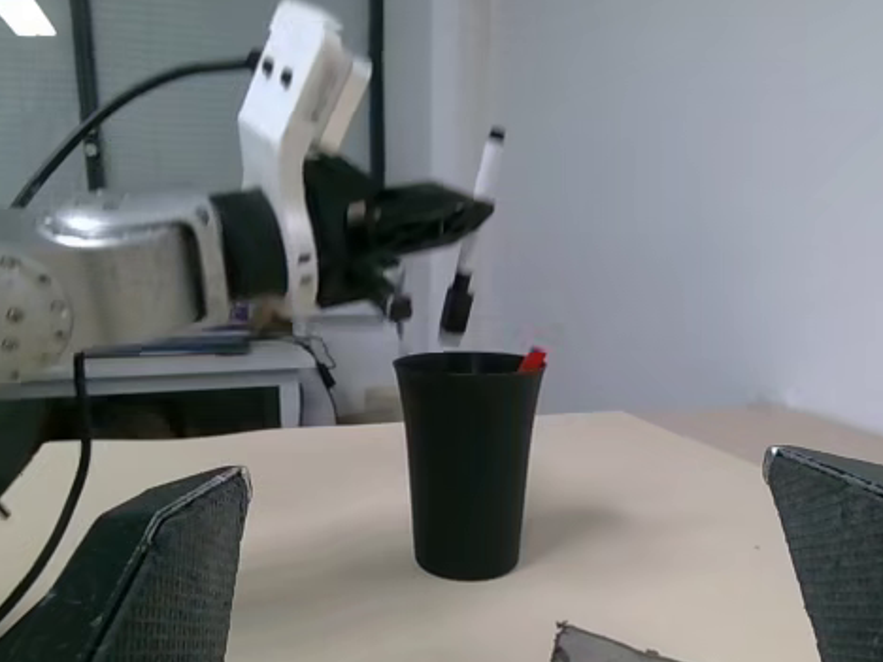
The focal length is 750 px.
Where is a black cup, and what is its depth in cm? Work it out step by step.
Position in the image: (478, 546)
Opposite edges: (410, 466), (527, 466)
Size in the image = 527 − 410 = 117 px
True size ≈ 6.3 cm
Distance = focal length × true size ÷ size in the image = 750 × 6.3 ÷ 117 = 40.4 cm
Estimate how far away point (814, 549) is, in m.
0.09
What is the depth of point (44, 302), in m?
0.27
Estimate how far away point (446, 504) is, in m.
0.39
